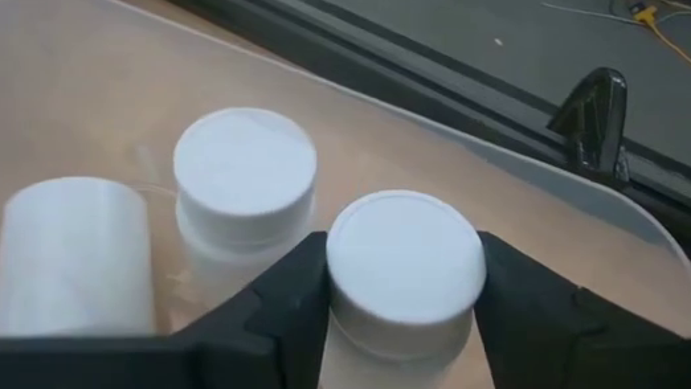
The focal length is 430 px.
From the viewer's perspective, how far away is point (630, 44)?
6.454 ft

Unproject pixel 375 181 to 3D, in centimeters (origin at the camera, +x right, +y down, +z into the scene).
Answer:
(1.5, -0.6, 21.1)

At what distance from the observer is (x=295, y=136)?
0.402 feet

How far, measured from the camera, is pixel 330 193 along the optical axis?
0.666 ft

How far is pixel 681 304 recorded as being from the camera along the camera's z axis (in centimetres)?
19.9

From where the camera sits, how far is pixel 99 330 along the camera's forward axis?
4.62 inches

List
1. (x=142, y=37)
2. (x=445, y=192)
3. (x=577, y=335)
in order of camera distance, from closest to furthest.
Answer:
1. (x=577, y=335)
2. (x=445, y=192)
3. (x=142, y=37)

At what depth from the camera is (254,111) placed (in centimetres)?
12.5

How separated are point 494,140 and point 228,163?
154 millimetres

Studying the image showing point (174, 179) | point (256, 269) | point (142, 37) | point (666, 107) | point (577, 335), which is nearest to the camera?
point (577, 335)

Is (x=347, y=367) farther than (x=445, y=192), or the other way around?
(x=445, y=192)

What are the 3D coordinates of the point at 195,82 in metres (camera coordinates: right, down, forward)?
(-0.079, -0.059, 0.228)

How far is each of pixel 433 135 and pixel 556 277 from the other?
16.4 cm

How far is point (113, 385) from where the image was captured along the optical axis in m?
0.035

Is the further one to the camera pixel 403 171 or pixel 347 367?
pixel 403 171

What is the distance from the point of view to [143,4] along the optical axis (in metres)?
0.253

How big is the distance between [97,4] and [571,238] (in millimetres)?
289

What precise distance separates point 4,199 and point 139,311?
0.315ft

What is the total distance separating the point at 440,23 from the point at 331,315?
1.924 m

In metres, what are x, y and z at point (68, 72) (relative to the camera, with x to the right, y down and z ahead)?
(-0.139, -0.061, 0.216)

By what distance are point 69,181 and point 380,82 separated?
0.154 meters

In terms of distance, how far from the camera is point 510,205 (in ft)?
0.712
